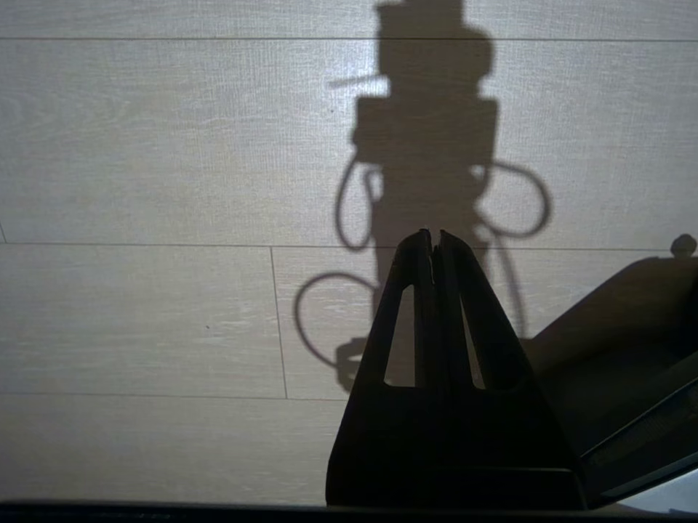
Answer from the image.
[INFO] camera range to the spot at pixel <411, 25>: 40.5 cm
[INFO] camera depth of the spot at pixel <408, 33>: 40.7 cm
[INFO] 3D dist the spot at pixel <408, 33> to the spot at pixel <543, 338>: 33.6 cm
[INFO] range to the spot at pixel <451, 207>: 45.9 cm
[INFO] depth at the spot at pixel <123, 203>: 49.5 cm
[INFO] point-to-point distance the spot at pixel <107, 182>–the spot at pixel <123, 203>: 2.4 cm
